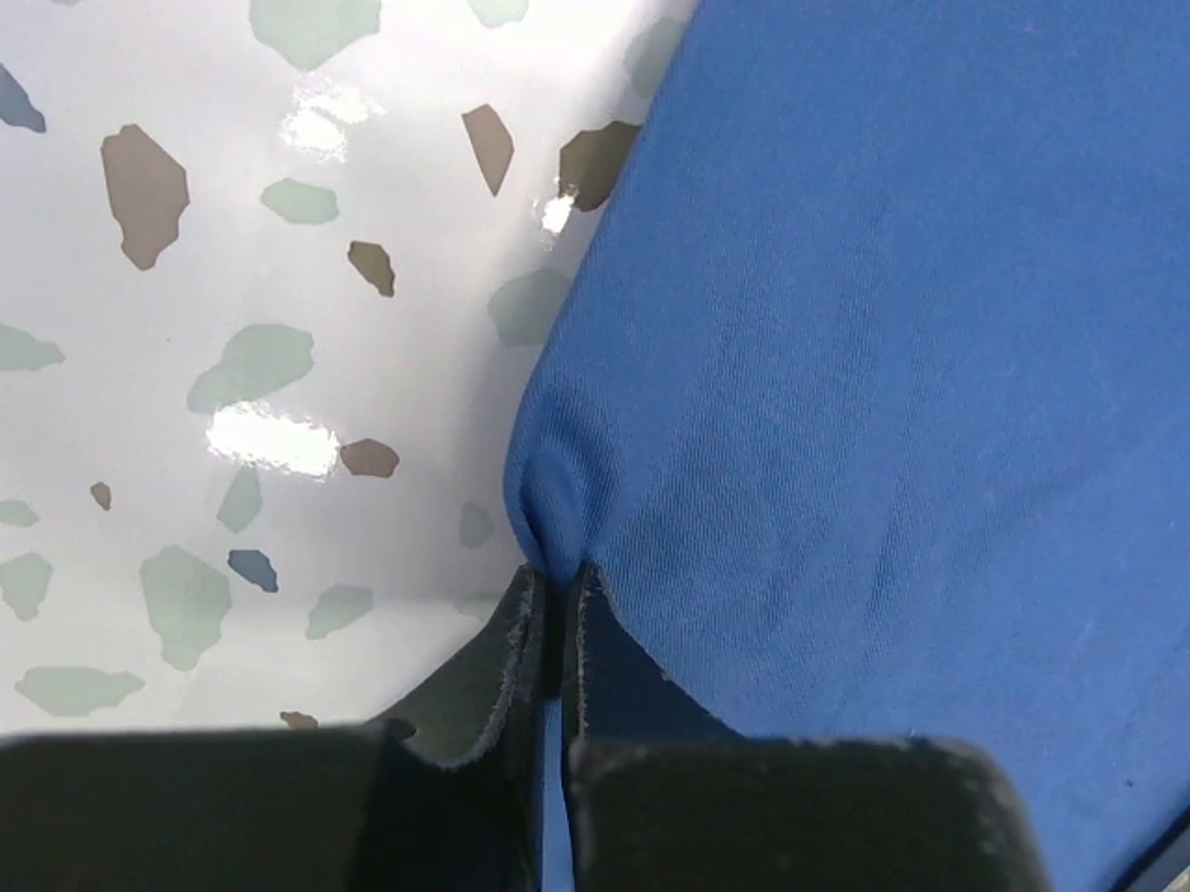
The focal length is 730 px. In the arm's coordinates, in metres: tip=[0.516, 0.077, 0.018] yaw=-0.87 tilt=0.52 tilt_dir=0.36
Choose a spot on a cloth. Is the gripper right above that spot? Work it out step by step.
Cloth: pixel (852, 419)
Going straight down, the gripper lands at: (564, 564)
Gap right in the picture ≈ 0.058 m
Gap up in the picture ≈ 0.031 m
Picture right, in the arm's axes = (cos(yaw), sin(yaw)) = (cos(-0.87), sin(-0.87)) = (0.645, -0.764)
Picture up, in the arm's axes = (-sin(yaw), cos(yaw)) = (0.764, 0.645)
Move = gap right * picture right + gap up * picture up = 0.058 * (0.645, -0.764) + 0.031 * (0.764, 0.645) = (0.061, -0.024) m
Target = tip + move = (0.516, 0.077) + (0.061, -0.024) = (0.577, 0.053) m
Length of the move = sqrt(0.061^2 + (-0.024)^2) = 0.066 m
Lined up (within 0.02 m)? 0.066 >= 0.02, so no
